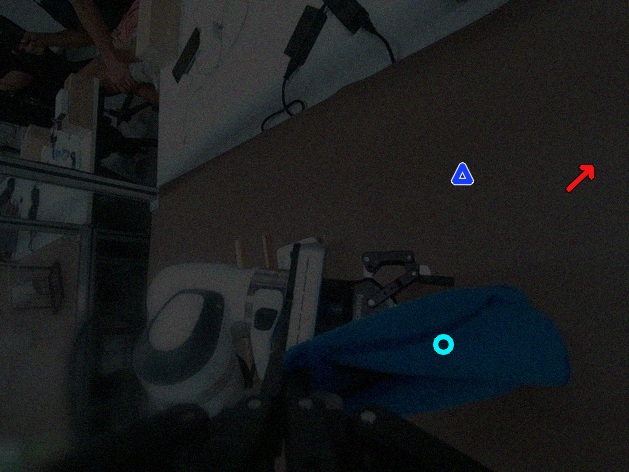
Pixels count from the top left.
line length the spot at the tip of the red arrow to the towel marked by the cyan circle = 0.412 meters
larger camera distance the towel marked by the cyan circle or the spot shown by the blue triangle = The spot shown by the blue triangle
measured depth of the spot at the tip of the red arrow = 0.456 meters
